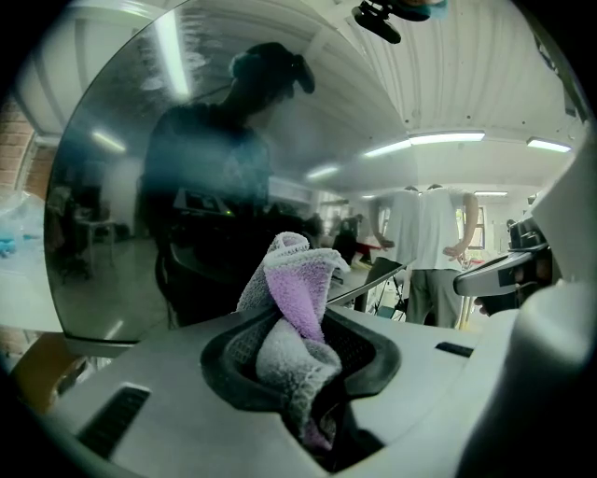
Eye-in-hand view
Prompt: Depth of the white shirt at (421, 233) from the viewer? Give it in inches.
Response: 31.7 inches or so.

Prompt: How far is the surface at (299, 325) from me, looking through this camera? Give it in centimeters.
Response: 8.0 centimeters.

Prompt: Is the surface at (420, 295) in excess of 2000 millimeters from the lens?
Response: no

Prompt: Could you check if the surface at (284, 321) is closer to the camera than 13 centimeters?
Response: yes

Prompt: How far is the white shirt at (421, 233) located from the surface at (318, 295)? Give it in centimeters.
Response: Estimated: 110.5 centimeters.

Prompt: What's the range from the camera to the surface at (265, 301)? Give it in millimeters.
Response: I'd estimate 99 millimeters.

